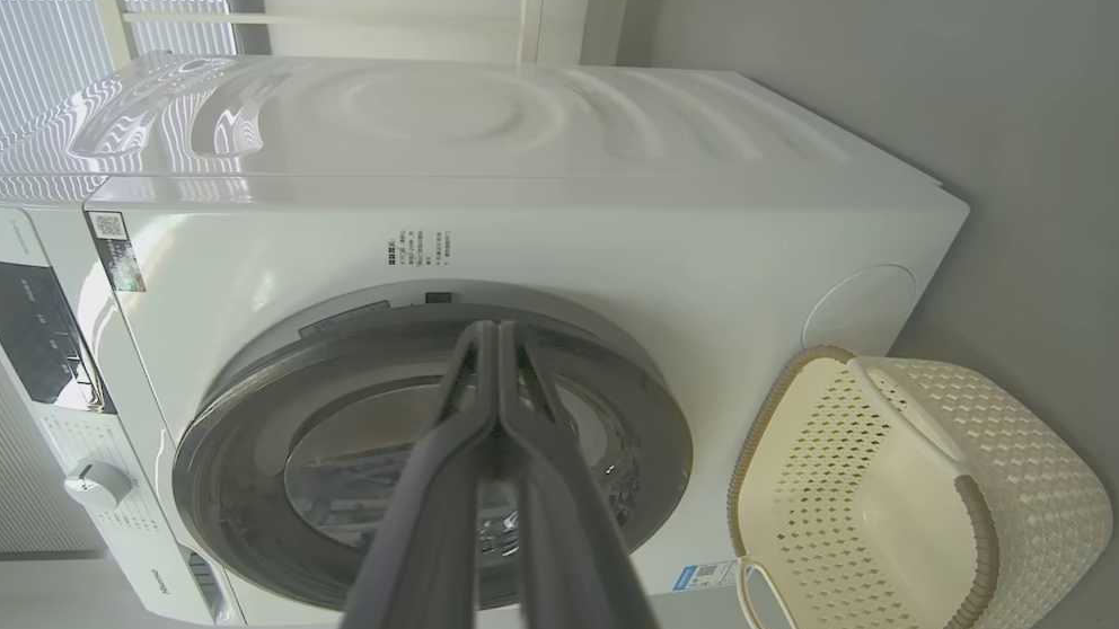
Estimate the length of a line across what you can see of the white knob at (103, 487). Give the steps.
Actual span ≈ 5.7 cm
Opposite edges: (71, 472), (122, 497)
Apparent span = sqrt((122 - 71)^2 + (497 - 472)^2) = 57 px
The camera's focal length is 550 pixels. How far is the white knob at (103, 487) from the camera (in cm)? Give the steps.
Distance from the camera = focal length * actual span / apparent span = 550 * 5.7 / 57 = 55.0 cm
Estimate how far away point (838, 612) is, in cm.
54.8
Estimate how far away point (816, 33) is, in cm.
68.7
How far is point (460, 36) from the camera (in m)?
1.341
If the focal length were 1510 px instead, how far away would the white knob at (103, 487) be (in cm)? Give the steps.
Distance from the camera = focal length * actual span / apparent span = 1510 * 5.7 / 57 = 151.0 cm
